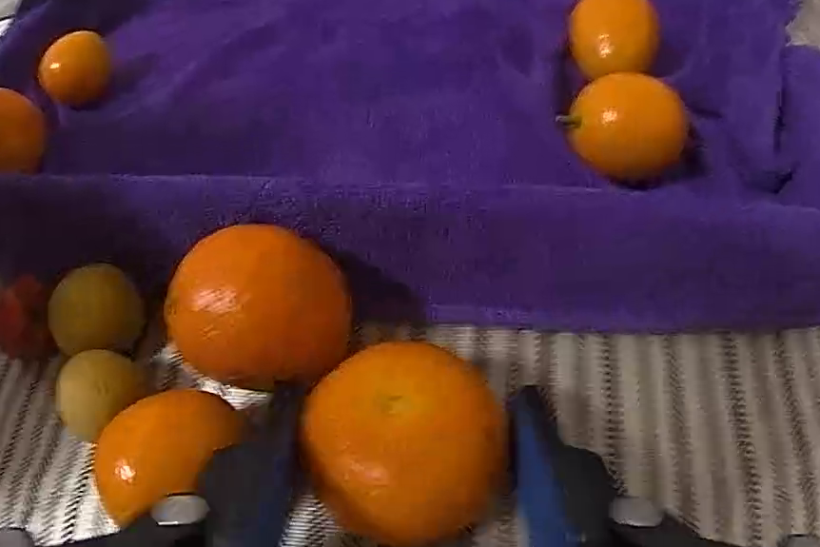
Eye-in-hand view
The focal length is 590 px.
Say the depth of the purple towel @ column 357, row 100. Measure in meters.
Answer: 0.197 m
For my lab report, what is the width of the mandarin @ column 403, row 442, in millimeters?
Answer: 37 mm
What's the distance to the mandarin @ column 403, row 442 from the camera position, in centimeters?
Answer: 9.4 cm
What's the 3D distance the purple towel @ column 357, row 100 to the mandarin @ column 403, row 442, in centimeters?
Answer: 13.4 cm
